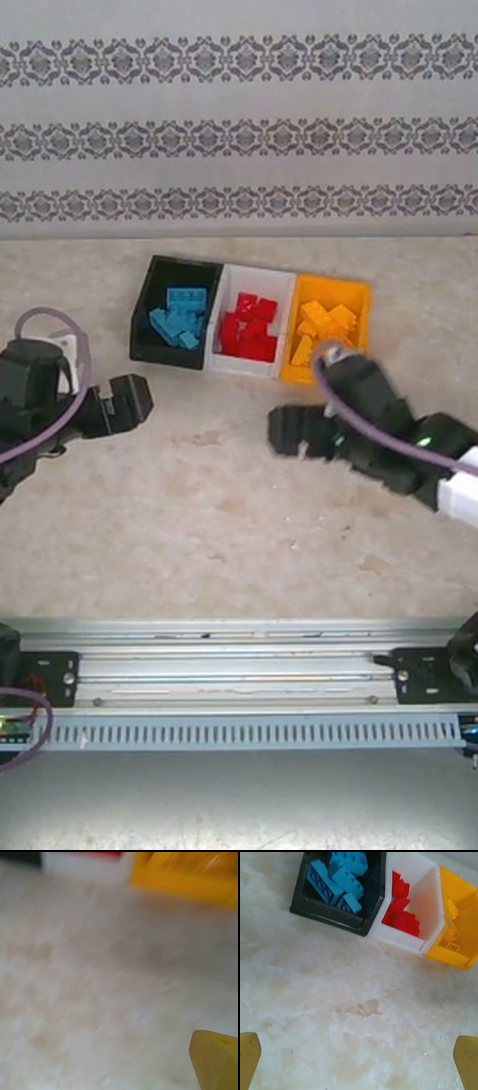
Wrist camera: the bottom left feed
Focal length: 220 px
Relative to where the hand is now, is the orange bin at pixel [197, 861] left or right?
right
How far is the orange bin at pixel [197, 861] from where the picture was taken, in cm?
24.0
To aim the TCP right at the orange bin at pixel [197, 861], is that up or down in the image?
up
